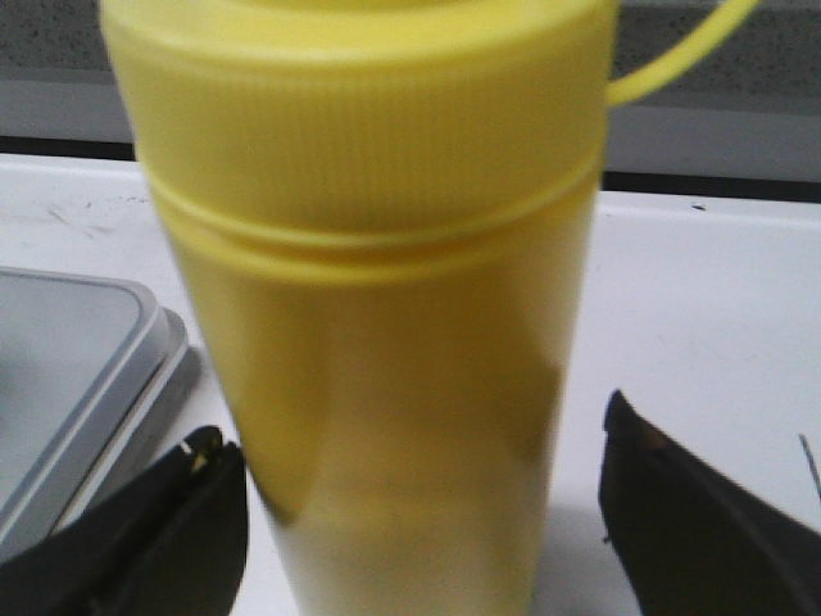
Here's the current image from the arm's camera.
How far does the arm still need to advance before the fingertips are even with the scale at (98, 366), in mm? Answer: 84 mm
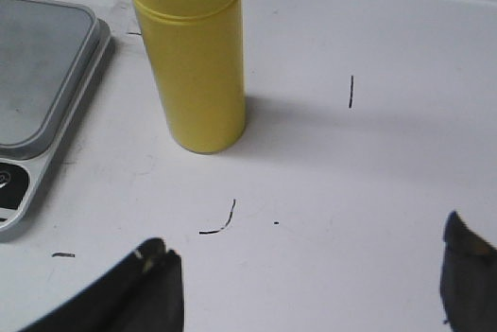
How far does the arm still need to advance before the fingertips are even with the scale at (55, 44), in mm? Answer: 276 mm
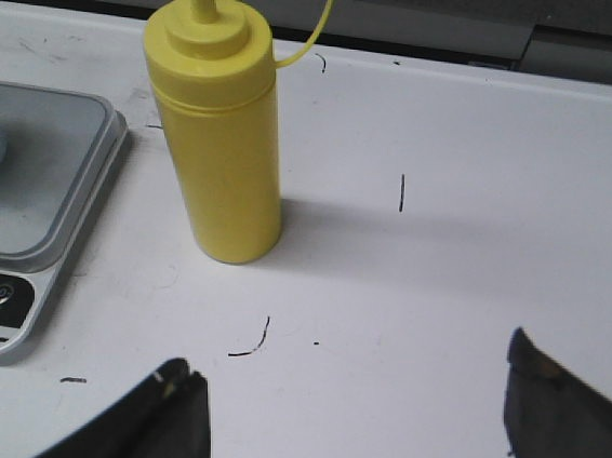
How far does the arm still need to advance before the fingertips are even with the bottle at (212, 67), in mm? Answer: 156 mm
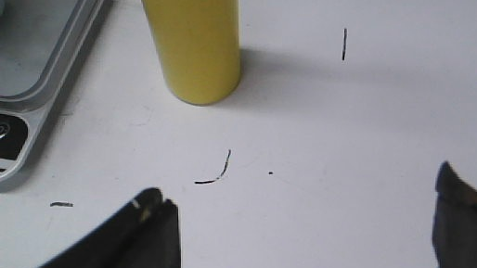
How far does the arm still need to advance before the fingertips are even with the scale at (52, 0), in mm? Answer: 274 mm
